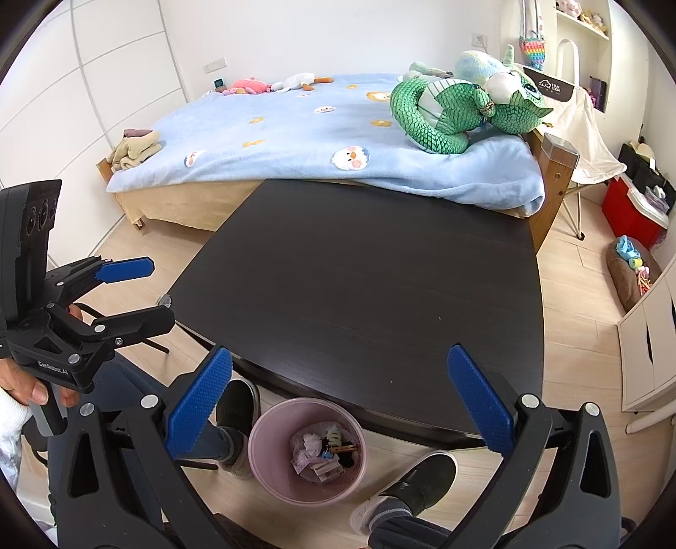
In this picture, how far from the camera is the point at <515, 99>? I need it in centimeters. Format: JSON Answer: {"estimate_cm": 34.0}
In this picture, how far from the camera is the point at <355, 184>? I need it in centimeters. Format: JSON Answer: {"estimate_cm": 51.9}
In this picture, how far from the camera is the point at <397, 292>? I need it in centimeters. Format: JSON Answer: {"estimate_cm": 34.0}
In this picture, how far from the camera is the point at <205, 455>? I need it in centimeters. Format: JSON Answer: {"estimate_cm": 35.1}
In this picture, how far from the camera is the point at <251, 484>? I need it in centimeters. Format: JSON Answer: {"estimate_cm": 47.4}
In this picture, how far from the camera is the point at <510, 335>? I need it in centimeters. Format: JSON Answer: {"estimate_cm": 27.2}
